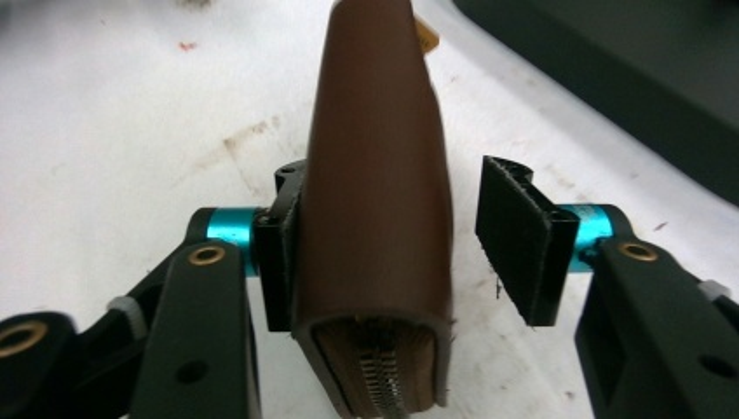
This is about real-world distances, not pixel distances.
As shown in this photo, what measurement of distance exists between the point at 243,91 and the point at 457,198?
0.133m

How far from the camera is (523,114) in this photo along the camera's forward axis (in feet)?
0.626

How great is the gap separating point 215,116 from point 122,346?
158 millimetres

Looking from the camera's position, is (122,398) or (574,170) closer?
(122,398)

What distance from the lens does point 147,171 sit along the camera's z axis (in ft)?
0.608

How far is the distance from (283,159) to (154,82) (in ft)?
0.343

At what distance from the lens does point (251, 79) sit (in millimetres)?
217

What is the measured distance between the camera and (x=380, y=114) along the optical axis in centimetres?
9.3

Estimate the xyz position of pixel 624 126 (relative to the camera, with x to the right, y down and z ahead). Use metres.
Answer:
(0.121, -0.039, 0.178)

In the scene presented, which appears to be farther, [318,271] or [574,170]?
[574,170]

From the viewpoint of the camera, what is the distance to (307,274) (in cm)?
7.9

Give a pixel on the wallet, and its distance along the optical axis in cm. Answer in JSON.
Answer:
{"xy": [375, 175], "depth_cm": 8.4}

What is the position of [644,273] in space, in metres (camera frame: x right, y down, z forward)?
(0.050, 0.012, 0.068)

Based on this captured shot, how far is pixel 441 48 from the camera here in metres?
0.222

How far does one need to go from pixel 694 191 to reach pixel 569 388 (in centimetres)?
10.6

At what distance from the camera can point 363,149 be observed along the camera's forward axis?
3.47 inches

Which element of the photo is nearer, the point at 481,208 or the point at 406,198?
the point at 406,198

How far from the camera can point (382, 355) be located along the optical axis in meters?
0.077
